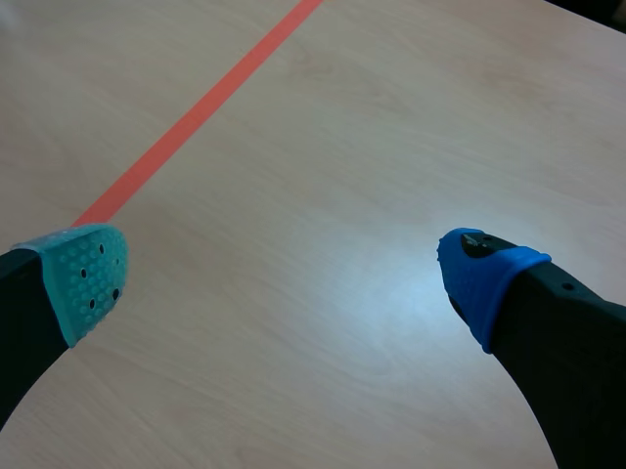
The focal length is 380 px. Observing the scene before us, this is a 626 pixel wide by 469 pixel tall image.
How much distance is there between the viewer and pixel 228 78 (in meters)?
0.377

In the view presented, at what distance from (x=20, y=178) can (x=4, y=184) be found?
1.1 centimetres

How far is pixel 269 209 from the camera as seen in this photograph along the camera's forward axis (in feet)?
1.042

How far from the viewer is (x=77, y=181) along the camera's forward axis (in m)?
0.309

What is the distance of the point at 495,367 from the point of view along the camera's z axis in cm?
28.0

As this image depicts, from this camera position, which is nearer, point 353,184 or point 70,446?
point 70,446

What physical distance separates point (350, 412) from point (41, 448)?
0.191m

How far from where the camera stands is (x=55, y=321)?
86mm

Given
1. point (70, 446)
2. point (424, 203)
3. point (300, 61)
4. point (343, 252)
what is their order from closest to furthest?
point (70, 446) → point (343, 252) → point (424, 203) → point (300, 61)

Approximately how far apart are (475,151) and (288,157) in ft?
0.601

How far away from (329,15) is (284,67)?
4.15 inches

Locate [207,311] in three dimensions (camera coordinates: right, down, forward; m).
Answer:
(-0.080, 0.057, 0.275)

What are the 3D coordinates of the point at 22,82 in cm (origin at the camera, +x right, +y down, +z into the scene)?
(-27.3, -13.8, 34.6)

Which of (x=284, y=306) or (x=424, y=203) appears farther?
(x=424, y=203)

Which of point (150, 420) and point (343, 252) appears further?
point (343, 252)

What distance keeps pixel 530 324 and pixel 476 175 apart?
0.306m

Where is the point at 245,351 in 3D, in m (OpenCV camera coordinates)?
(-0.051, 0.083, 0.266)

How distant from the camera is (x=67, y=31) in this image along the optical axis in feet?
1.246

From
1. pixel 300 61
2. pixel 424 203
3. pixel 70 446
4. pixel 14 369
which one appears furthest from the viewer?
pixel 300 61

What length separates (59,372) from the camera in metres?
0.246

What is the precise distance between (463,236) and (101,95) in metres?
0.369

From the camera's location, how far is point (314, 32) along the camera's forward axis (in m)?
0.422

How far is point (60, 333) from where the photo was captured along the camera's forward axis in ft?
0.288
